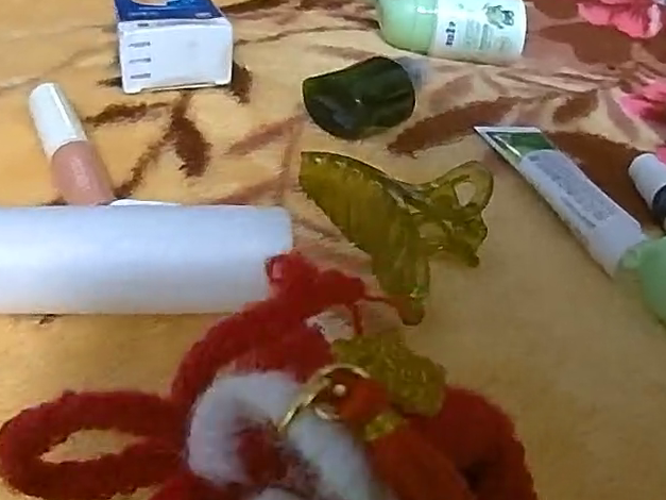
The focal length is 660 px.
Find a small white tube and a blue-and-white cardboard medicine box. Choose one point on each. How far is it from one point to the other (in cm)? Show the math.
Small white tube: at (107, 259), depth ≈ 15.6 cm
Blue-and-white cardboard medicine box: at (172, 33), depth ≈ 26.1 cm
Gap in the image plane ≈ 11.3 cm
Depth gap = 26.1 - 15.6 = 10.5 cm
Total distance = sqrt(gap in the image plane^2 + depth gap^2) = sqrt(11.3^2 + 10.5^2) = 15.4 cm
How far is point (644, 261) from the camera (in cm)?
21.3
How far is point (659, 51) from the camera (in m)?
0.465
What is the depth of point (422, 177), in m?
0.268
